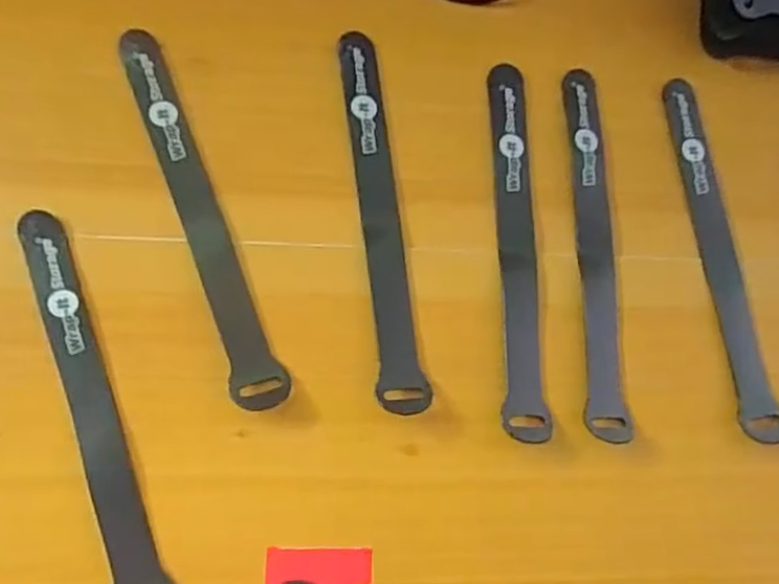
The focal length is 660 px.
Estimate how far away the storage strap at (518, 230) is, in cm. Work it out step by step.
Edges: (497, 66), (528, 443)
Physical size ~ 18.9 cm
Size in the image = sqrt((528 - 497)**2 + (443 - 66)**2) = 378 px
Distance from the camera = focal length * physical size / size in the image = 660 * 18.9 / 378 = 33.0 cm
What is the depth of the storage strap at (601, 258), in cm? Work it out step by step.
Edges: (573, 70), (612, 444)
Physical size ~ 19.3 cm
Size in the image = sqrt((612 - 573)**2 + (444 - 70)**2) = 376 px
Distance from the camera = focal length * physical size / size in the image = 660 * 19.3 / 376 = 33.9 cm
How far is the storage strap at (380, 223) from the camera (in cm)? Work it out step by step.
Edges: (344, 34), (409, 416)
Physical size ~ 19.1 cm
Size in the image = sqrt((409 - 344)**2 + (416 - 34)**2) = 387 px
Distance from the camera = focal length * physical size / size in the image = 660 * 19.1 / 387 = 32.6 cm
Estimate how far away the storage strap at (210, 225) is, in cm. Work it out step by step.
Edges: (123, 34), (269, 410)
Physical size ~ 19.4 cm
Size in the image = sqrt((269 - 123)**2 + (410 - 34)**2) = 403 px
Distance from the camera = focal length * physical size / size in the image = 660 * 19.4 / 403 = 31.8 cm
